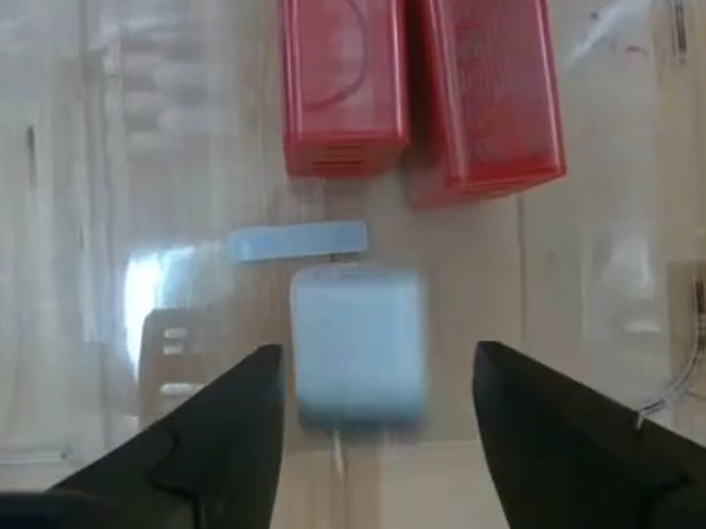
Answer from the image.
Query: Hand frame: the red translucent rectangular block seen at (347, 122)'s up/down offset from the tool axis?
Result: up 4.1 centimeters
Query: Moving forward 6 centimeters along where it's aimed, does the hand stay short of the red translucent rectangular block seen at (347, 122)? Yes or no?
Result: no
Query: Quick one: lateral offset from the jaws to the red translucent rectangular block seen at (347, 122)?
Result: left 0.7 centimeters
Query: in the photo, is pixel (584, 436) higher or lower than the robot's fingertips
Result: lower
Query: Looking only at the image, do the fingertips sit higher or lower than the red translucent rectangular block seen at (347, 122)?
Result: lower
